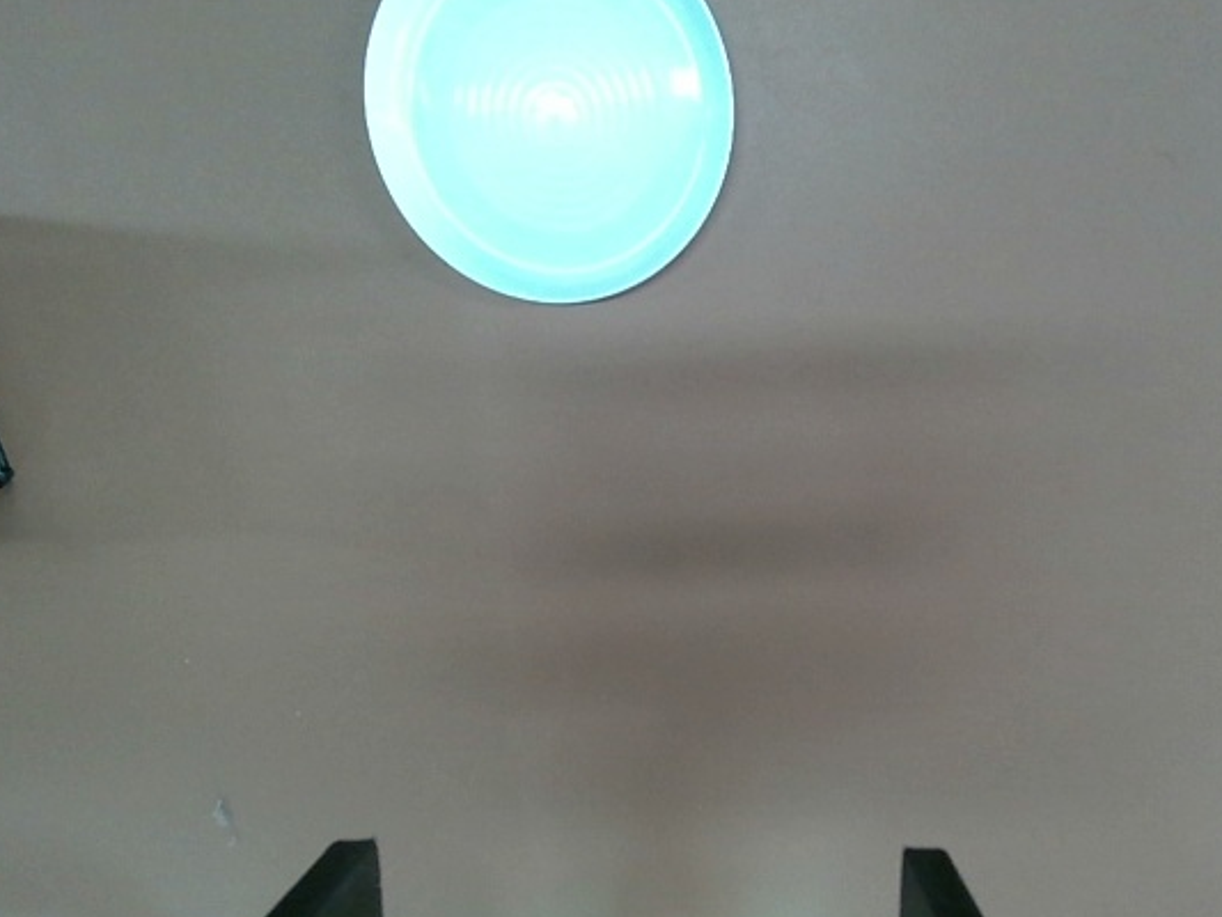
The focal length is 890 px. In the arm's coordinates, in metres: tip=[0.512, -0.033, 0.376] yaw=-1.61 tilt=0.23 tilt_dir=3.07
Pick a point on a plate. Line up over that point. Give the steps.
Plate: at (551, 129)
Spot straight below the gripper: (686, 429)
Gap right in the image ≈ -0.066 m
Gap up in the image ≈ 0.163 m
Image right, in the arm's axes = (cos(yaw), sin(yaw)) = (cos(-1.61), sin(-1.61)) = (-0.039, -0.999)
Image up, in the arm's axes = (-sin(yaw), cos(yaw)) = (0.999, -0.039)
Move = gap right × image right + gap up × image up = -0.066 × (-0.039, -0.999) + 0.163 × (0.999, -0.039) = (0.165, 0.060) m
Target = tip + move = (0.512, -0.033) + (0.165, 0.060) = (0.677, 0.027) m
Length of the move = √(0.165² + 0.060²) = 0.176 m
Lined up already (within 0.02 m)? 0.176 ≥ 0.02, so no
